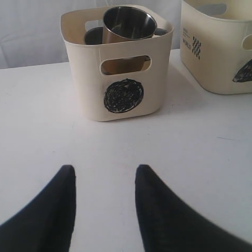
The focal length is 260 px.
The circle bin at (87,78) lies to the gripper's left.
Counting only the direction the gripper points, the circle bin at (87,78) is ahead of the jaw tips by 33.6 centimeters.
